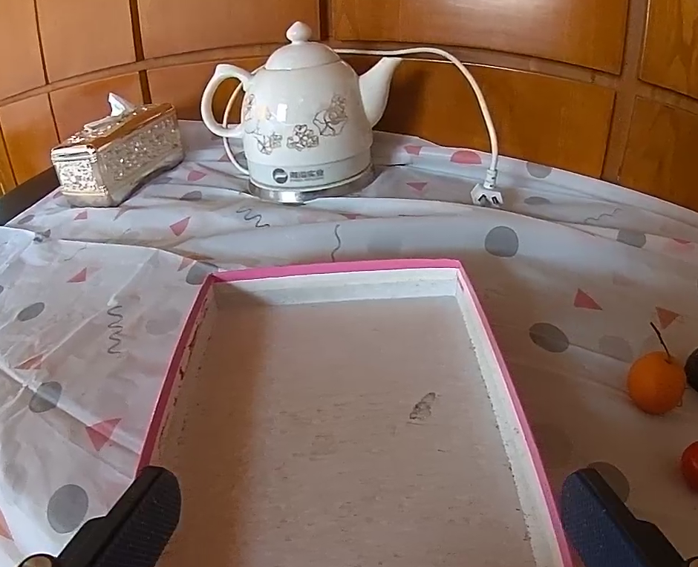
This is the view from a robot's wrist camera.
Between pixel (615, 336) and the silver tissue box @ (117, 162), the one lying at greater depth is the silver tissue box @ (117, 162).
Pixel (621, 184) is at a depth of 47.9 centimeters.
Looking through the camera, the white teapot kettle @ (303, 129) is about 45.1 centimeters away.
